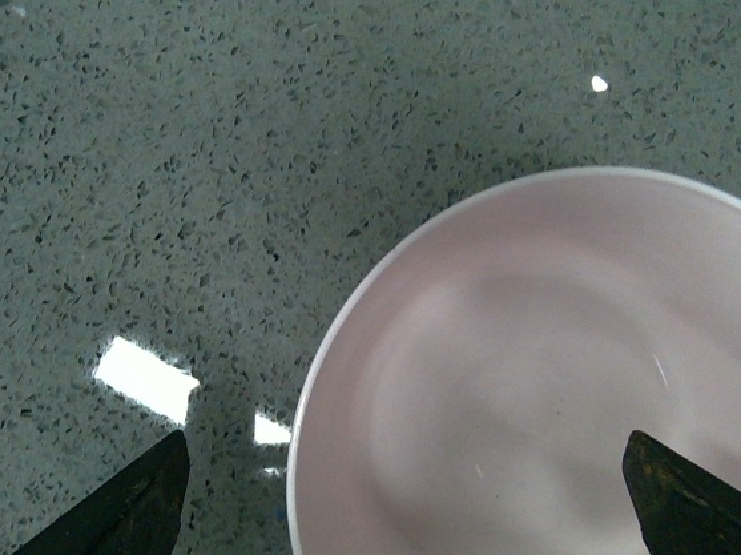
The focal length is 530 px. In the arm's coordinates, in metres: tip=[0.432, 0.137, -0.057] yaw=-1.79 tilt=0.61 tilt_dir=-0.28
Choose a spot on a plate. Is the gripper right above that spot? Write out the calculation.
Plate: pixel (572, 309)
Where the gripper would land: (376, 424)
Gap right in the image ≈ 0.052 m
Gap up in the image ≈ 0.030 m
Image right, in the arm's axes = (cos(yaw), sin(yaw)) = (cos(-1.79), sin(-1.79)) = (-0.217, -0.976)
Image up, in the arm's axes = (-sin(yaw), cos(yaw)) = (0.976, -0.217)
Move = gap right × image right + gap up × image up = 0.052 × (-0.217, -0.976) + 0.030 × (0.976, -0.217) = (0.018, -0.057) m
Goal = tip + move = (0.432, 0.137) + (0.018, -0.057) = (0.450, 0.080) m
Length of the move = √(0.018² + (-0.057)²) = 0.060 m
Lined up (within 0.02 m)? 0.060 ≥ 0.02, so no
